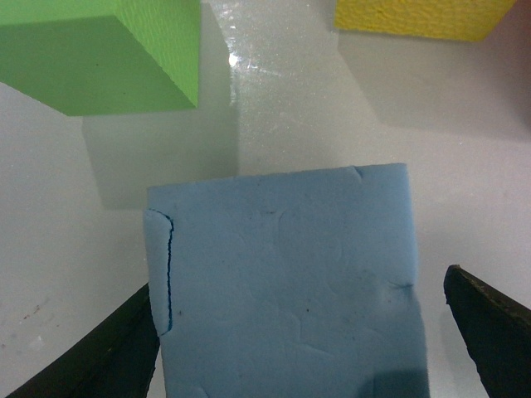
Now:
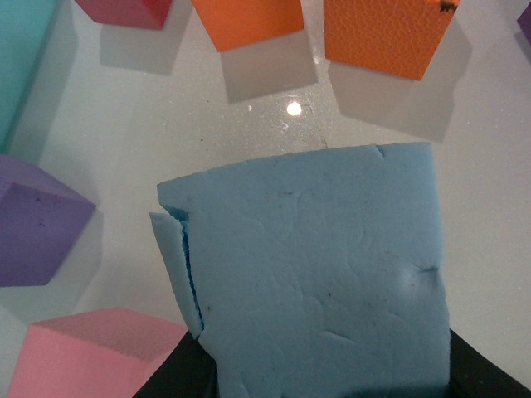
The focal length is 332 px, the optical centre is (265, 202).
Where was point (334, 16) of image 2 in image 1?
out of view
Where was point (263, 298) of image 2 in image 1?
moved
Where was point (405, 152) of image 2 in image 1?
moved
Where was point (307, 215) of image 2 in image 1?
moved
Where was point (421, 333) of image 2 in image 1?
on the gripper
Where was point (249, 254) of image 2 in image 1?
moved
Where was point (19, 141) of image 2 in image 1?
out of view
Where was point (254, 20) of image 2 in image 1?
out of view
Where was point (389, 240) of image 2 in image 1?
moved
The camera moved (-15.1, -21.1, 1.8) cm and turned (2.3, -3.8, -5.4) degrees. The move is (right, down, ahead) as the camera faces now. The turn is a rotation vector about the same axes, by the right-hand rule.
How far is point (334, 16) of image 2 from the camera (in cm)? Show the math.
In image 1: out of view, so can't triangulate
Depth ≈ 17.0 cm
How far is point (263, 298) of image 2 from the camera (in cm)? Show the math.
In image 1: it moved, so can't triangulate
Depth ≈ 6.7 cm
